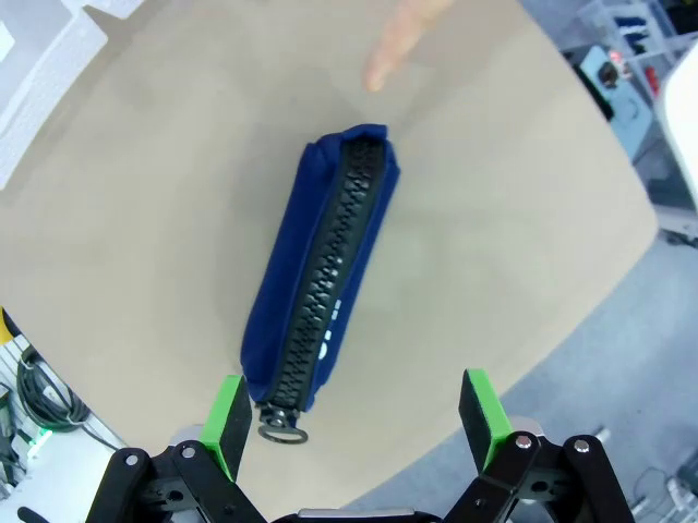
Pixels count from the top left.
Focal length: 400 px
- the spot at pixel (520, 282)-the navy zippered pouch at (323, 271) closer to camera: navy zippered pouch at (323, 271)
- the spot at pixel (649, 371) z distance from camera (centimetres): 141.4
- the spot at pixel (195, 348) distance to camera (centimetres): 34.0
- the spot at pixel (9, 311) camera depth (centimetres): 32.2
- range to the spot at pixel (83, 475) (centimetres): 44.1
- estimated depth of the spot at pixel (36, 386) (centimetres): 46.8
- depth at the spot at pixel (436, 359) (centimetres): 35.3
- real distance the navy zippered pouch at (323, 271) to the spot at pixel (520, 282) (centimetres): 20.2
